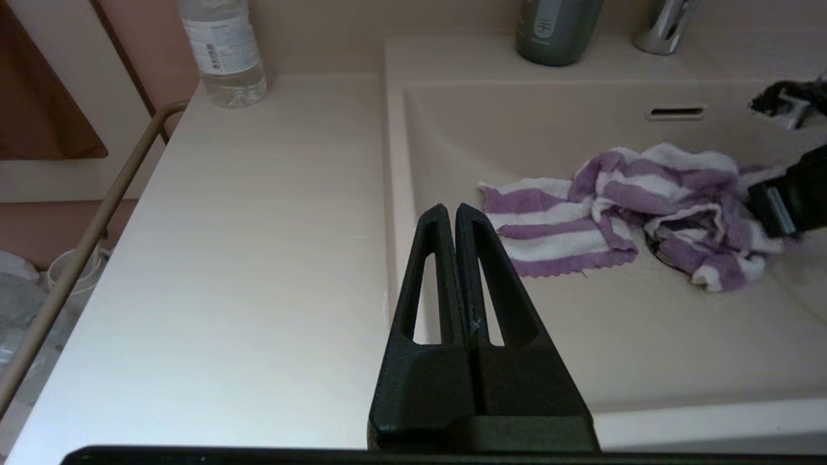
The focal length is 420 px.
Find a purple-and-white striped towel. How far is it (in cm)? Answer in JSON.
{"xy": [664, 189], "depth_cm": 43.5}
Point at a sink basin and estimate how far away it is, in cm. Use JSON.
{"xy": [667, 346], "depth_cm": 36.9}
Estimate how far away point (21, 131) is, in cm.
53.0
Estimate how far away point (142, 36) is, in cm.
48.6
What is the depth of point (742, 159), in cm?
48.1
